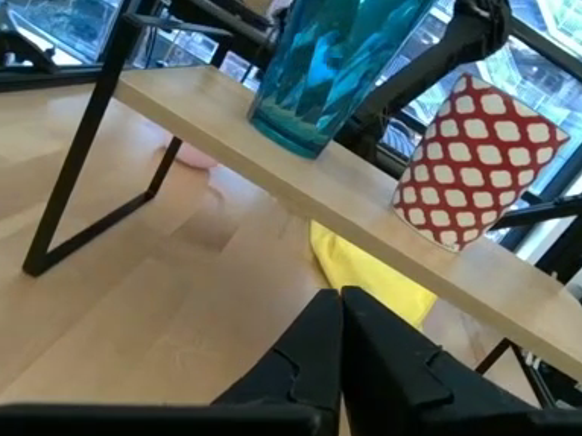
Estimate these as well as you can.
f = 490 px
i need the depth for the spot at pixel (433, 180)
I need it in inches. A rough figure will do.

The spot at pixel (433, 180) lies at roughly 14 in from the camera.

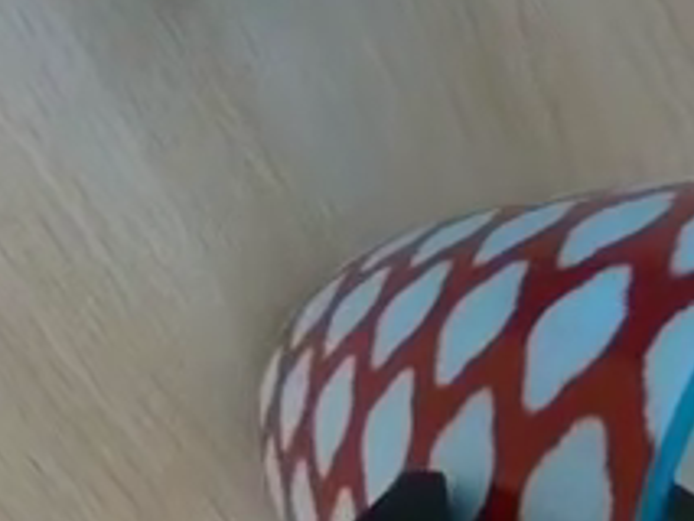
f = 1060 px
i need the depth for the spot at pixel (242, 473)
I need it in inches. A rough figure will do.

The spot at pixel (242, 473) lies at roughly 8 in from the camera.

